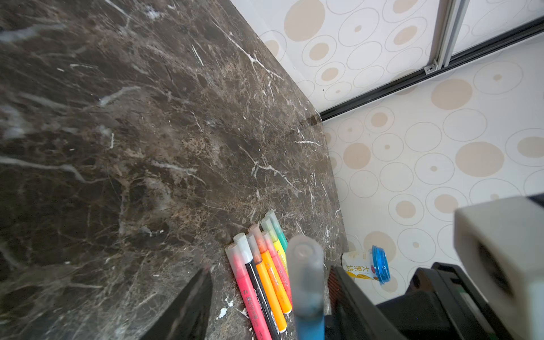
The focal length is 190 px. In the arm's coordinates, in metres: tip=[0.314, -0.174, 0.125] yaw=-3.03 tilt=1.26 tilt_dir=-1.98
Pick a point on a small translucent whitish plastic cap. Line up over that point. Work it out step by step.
Small translucent whitish plastic cap: pixel (240, 241)
Going straight down, the gripper lands at: (269, 277)
Offset right in the picture: about 0.090 m (as if seen from straight overhead; perspective puts the point's pixel left of the landing spot)
Offset up in the picture: about 0.038 m
Picture right, in the arm's axes = (cos(yaw), sin(yaw)) = (cos(-3.03), sin(-3.03)) = (-0.994, -0.111)
Picture up, in the arm's axes = (-sin(yaw), cos(yaw)) = (0.111, -0.994)
Move = offset right * picture right + offset up * picture up = 0.090 * (-0.994, -0.111) + 0.038 * (0.111, -0.994) = (-0.085, -0.048) m
Goal = tip + move = (0.314, -0.174) + (-0.085, -0.048) = (0.229, -0.222) m
Length of the move = sqrt((-0.085)^2 + (-0.048)^2) = 0.098 m
Lined up to begin with (within 0.02 m)? 0.098 >= 0.02, so no
